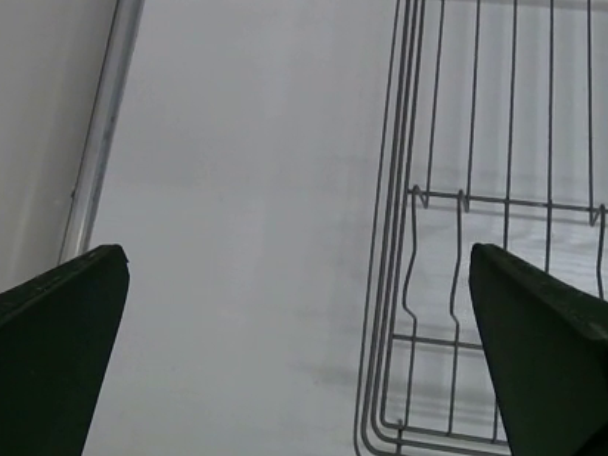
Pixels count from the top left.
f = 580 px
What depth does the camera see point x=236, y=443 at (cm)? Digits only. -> 42.9
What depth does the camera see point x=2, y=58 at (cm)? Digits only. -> 41.6
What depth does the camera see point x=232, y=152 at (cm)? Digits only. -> 48.1
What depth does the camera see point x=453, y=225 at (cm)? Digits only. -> 44.8
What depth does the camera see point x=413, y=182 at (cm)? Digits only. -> 45.8
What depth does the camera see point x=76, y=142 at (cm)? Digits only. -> 51.5
